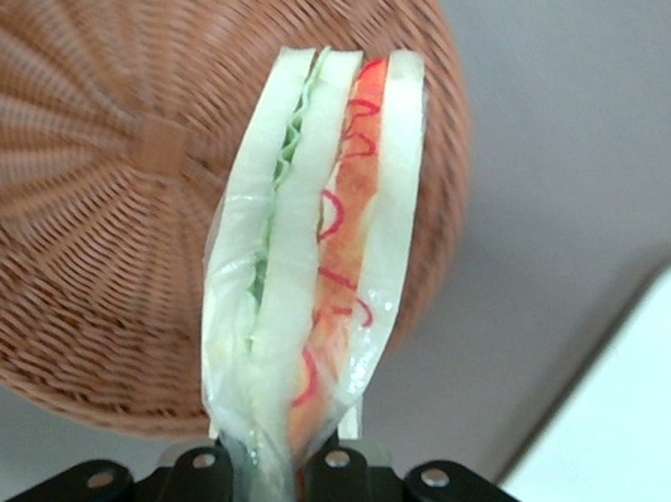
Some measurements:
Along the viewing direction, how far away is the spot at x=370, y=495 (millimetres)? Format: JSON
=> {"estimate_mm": 111}
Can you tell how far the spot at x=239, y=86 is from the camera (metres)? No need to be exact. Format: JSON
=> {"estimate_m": 0.29}
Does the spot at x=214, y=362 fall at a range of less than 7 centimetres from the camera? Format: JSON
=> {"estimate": false}
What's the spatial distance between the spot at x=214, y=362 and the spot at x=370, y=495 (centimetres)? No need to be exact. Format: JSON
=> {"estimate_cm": 5}
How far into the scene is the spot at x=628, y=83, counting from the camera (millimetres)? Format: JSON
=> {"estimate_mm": 291}
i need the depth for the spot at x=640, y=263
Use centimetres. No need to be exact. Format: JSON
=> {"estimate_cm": 32}
